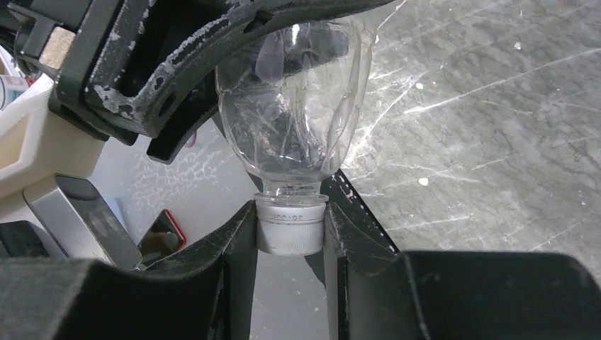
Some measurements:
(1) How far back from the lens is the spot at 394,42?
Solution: 34.8 centimeters
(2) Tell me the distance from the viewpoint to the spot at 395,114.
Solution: 35.5 centimeters
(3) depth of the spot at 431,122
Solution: 33.7 centimeters
